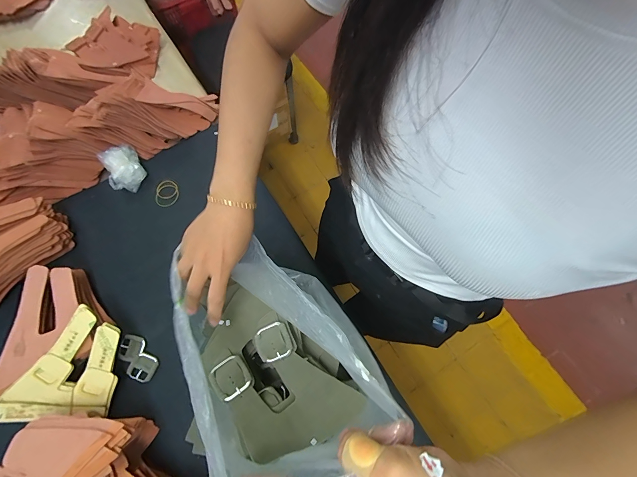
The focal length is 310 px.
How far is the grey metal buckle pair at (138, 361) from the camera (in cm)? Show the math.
Opposite edges: (122, 337), (150, 380)
Actual size ~ 9.4 cm
Size in the image = sqrt((150 - 122)**2 + (380 - 337)**2) = 51 px
Depth = focal length * actual size / size in the image = 310 * 9.4 / 51 = 57.1 cm
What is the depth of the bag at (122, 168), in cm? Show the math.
Opposite edges: (112, 146), (135, 193)
Actual size ~ 11.3 cm
Size in the image = sqrt((135 - 112)**2 + (193 - 146)**2) = 52 px
Depth = focal length * actual size / size in the image = 310 * 11.3 / 52 = 67.4 cm
